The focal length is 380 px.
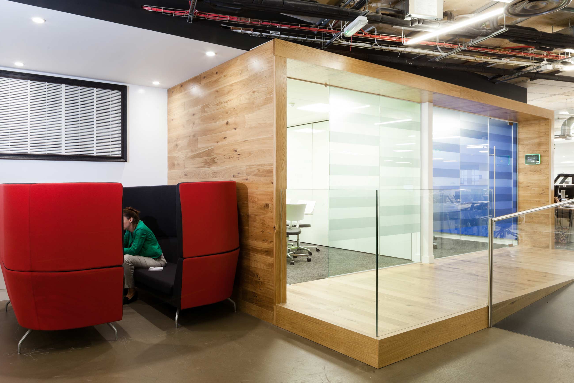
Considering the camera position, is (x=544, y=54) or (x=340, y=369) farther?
(x=544, y=54)

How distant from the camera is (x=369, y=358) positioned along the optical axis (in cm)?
279

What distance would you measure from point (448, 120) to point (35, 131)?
20.9ft

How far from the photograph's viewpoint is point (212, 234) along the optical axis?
3.63 m

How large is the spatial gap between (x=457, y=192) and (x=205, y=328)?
2674 mm

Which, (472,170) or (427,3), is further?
(472,170)

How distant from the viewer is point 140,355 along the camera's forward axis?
2979 mm

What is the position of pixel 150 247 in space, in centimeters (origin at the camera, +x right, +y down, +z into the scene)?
(-156, 64, 435)

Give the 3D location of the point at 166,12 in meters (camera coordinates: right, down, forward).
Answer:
(-1.15, -1.71, 3.63)

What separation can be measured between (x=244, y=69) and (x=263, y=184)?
4.19ft

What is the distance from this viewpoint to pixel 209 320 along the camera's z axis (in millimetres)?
3755

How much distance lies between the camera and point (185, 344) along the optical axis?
3.20 metres

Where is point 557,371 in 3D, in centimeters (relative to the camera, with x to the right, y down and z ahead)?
(193, 128, 275)

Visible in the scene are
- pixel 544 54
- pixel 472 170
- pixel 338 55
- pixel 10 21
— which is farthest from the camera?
pixel 472 170

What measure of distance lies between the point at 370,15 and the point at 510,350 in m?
3.49

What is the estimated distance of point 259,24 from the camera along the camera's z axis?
14.2ft

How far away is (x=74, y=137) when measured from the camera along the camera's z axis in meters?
4.98

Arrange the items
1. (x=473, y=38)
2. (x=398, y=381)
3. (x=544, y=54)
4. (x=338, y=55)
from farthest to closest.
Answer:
1. (x=544, y=54)
2. (x=473, y=38)
3. (x=338, y=55)
4. (x=398, y=381)

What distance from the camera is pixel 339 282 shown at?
351 cm

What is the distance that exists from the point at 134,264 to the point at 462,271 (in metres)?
3.48

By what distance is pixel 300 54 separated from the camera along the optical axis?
384cm

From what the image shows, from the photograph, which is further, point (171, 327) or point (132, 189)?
point (132, 189)

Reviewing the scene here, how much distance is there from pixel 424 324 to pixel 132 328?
2.61 meters
